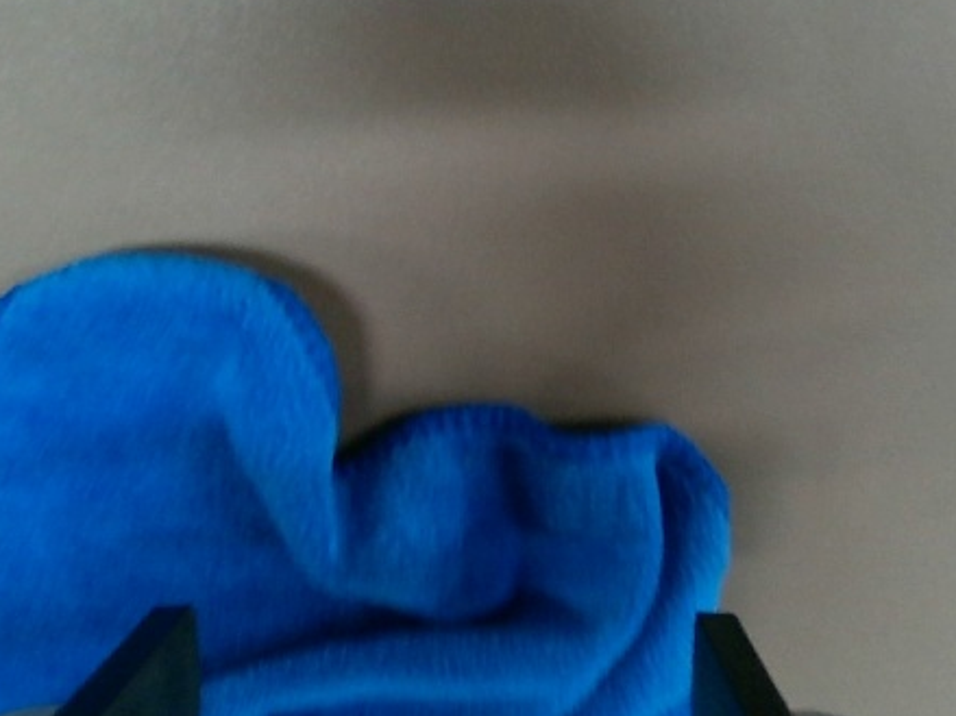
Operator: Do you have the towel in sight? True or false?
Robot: True
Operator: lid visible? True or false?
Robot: False
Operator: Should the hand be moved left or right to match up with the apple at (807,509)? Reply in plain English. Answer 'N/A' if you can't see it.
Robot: N/A
